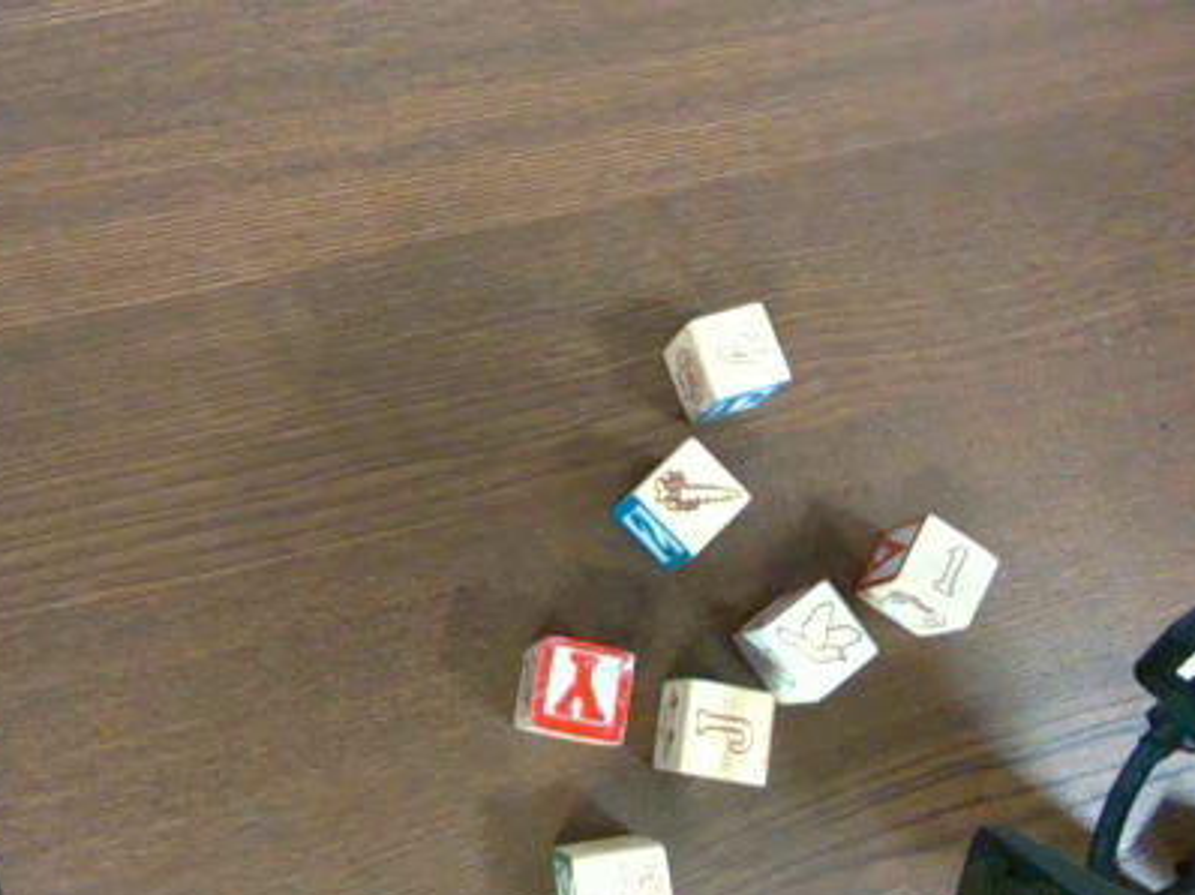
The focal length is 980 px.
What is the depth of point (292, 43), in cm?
38.0
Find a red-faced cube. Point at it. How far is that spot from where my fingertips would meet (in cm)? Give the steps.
Where the fingertips would meet: pixel (478, 887), depth ≈ 9.5 cm
Red-faced cube: pixel (574, 695), depth ≈ 31.2 cm
Ahead = object depth - fingertip depth = 31.2 - 9.5 = 21.7 cm
Right of the fingertips ≈ 2.9 cm
Down from the fingertips ≈ 1.5 cm
Straight-line distance = √(ahead² + right² + down²) = √(21.7² + 2.9² + 1.5²) = 21.9 cm
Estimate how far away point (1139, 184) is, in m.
0.43
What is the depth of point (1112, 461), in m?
0.39
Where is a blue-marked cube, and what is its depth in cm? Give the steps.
Pixel: (686, 500)
Edge pixels: (642, 546), (723, 465)
Apparent size = √((723 - 642)² + (546 - 465)²) = 115 px
True size ≈ 3.9 cm
Depth = focal length · true size / apparent size = 980 · 3.9 / 115 = 33.2 cm
